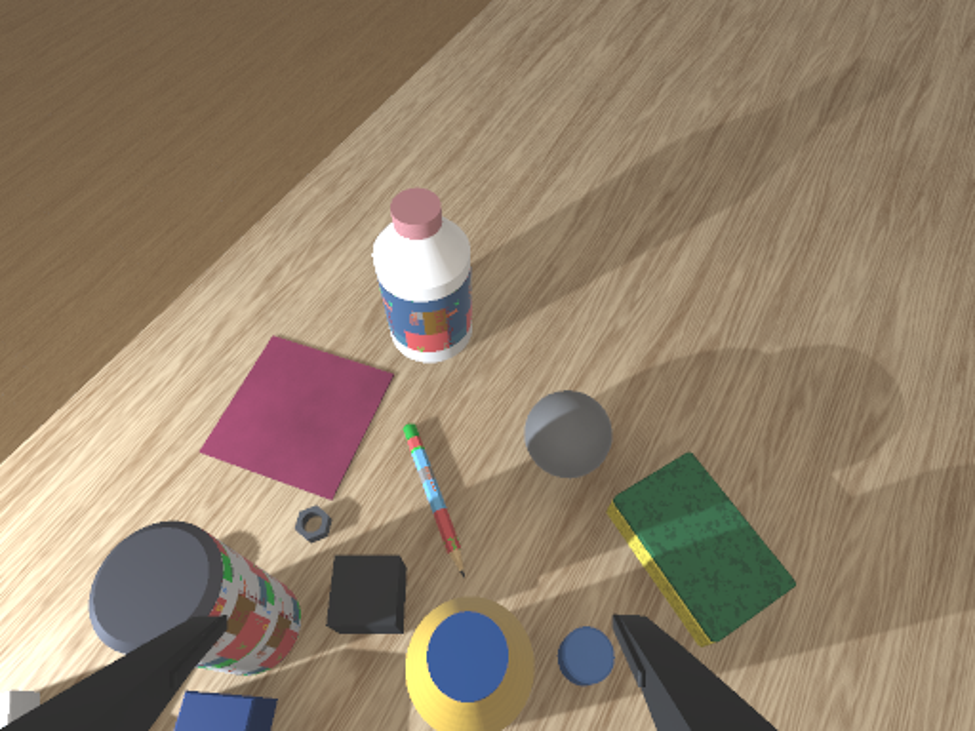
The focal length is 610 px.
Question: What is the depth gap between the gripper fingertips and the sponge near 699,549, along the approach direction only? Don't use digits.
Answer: one hundred ninety-one millimetres

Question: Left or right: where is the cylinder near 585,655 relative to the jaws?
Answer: right

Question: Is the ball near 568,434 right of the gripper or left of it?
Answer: right

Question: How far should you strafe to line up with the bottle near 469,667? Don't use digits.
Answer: right: twelve millimetres

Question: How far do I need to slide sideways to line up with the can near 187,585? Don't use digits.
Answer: left: one hundred three millimetres

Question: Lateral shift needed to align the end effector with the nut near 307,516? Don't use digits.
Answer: left: ninety-five millimetres

